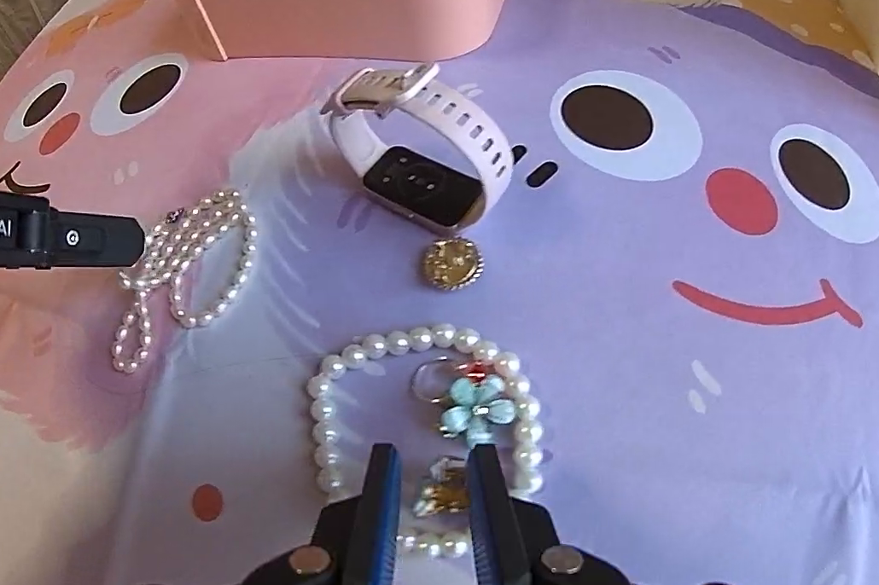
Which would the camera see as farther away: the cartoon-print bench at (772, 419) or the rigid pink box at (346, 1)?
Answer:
rigid pink box
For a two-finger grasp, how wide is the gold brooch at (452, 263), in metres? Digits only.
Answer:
0.022
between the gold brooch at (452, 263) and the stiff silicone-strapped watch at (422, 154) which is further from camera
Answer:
stiff silicone-strapped watch
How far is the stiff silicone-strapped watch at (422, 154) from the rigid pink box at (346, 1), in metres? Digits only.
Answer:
0.084
